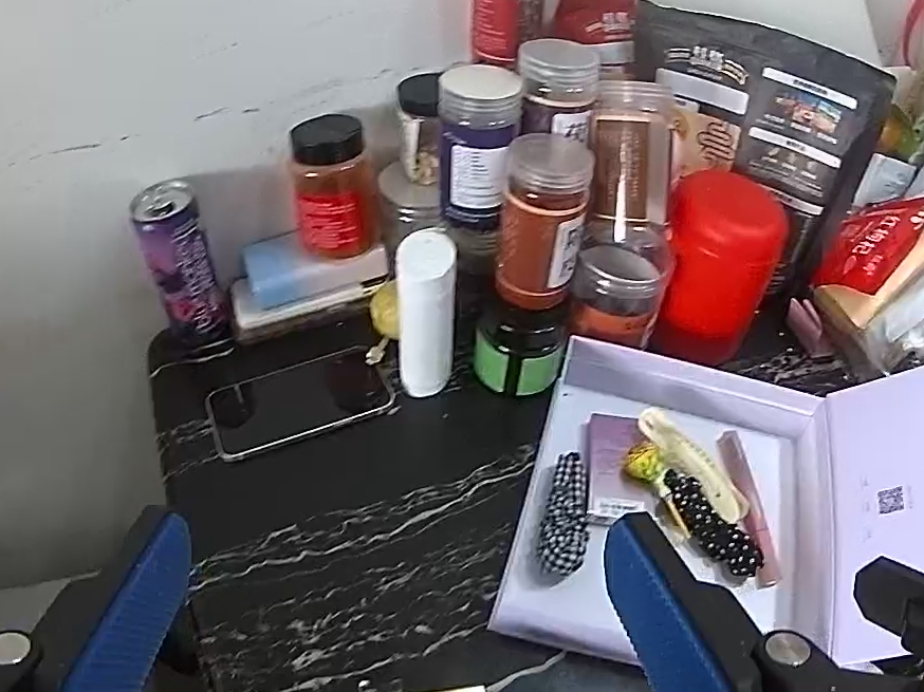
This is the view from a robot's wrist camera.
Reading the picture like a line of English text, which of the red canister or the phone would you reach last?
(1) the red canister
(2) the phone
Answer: 1
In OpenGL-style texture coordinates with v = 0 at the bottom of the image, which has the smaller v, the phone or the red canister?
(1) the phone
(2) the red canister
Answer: 1
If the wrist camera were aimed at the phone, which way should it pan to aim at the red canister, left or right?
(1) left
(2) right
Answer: 2
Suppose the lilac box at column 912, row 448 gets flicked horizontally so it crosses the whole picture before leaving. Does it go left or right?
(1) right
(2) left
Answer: 2
